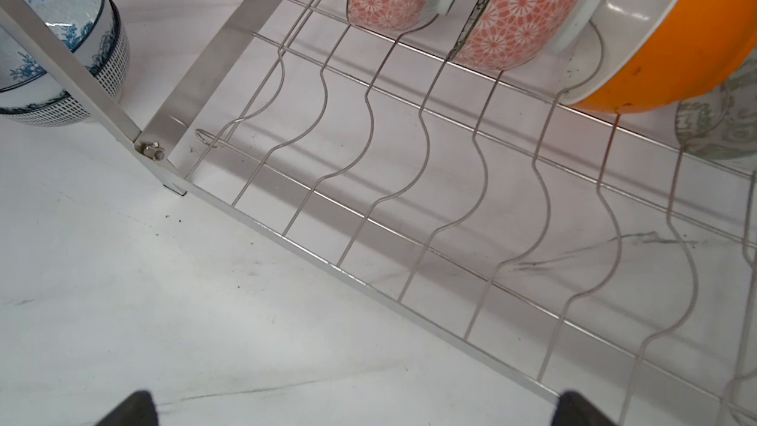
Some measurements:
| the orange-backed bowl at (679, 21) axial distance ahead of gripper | 13 cm. |
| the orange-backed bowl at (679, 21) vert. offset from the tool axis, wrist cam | Up 7 cm. |
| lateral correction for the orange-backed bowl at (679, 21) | Right. |
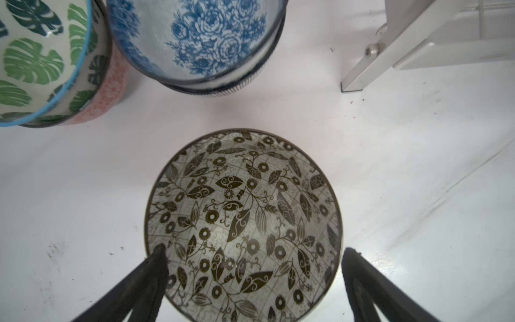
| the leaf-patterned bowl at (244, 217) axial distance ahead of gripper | 5 cm. |
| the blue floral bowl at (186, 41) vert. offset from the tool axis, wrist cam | Up 10 cm. |
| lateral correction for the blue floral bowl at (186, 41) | Left. |
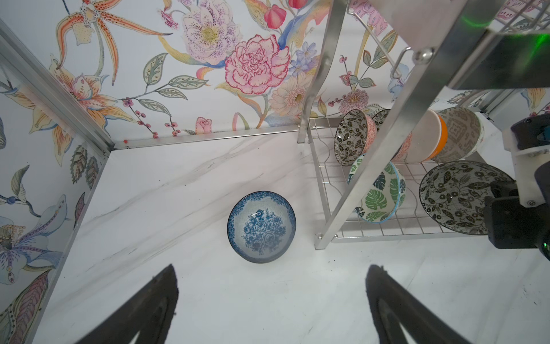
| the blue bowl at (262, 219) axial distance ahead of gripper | 23 cm. |
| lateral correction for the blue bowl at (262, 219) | Left. |
